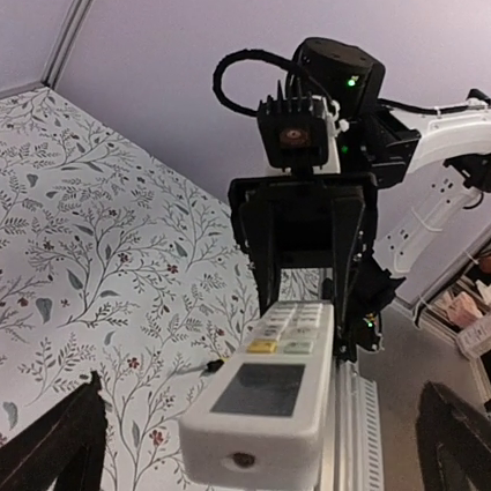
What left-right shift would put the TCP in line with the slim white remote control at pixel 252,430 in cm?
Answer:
0.2 centimeters to the left
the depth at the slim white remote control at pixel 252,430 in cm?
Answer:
8.1 centimeters
